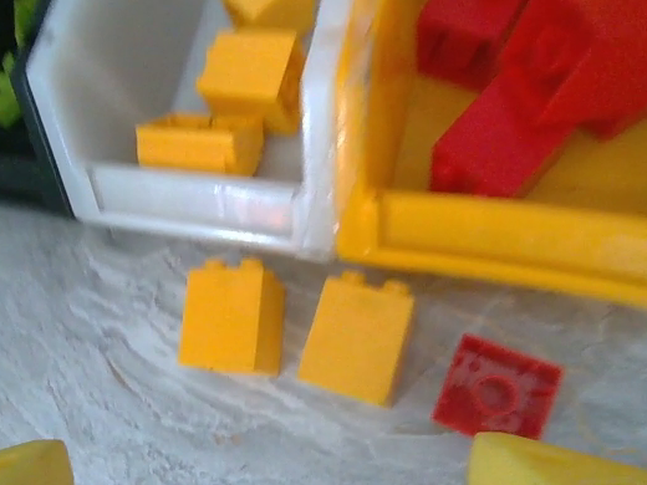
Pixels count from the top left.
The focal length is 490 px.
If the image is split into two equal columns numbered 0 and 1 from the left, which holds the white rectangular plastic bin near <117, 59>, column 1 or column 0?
Column 0
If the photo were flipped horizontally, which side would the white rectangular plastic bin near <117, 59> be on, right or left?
Right
